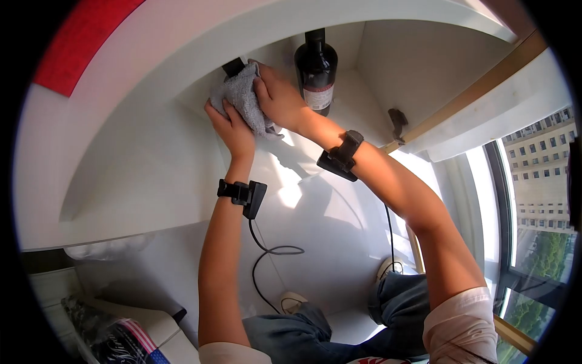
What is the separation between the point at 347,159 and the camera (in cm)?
22.8

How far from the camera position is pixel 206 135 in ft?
1.272

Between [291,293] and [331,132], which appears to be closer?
[331,132]

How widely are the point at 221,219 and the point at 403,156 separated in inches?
21.14

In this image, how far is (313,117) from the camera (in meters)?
0.237

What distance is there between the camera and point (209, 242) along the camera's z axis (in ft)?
0.829

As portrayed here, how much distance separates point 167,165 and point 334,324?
0.710 metres

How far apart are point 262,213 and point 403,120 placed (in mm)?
461

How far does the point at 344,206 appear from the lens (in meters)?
0.523

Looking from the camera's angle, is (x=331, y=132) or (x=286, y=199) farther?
(x=286, y=199)

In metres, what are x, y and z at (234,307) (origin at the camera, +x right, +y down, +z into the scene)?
(-0.090, 0.175, 0.213)

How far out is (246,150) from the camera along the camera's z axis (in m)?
0.293

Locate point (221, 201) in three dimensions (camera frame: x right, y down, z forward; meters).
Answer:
(-0.120, 0.026, 0.277)

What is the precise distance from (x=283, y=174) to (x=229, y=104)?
0.316 meters

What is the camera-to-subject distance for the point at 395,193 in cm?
20.6

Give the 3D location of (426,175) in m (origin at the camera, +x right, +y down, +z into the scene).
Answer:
(0.425, -0.030, 0.507)

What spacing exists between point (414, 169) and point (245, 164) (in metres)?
0.513

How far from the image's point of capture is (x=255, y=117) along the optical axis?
25.3cm

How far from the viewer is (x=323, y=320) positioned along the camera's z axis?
0.428m

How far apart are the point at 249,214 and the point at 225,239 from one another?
82 mm
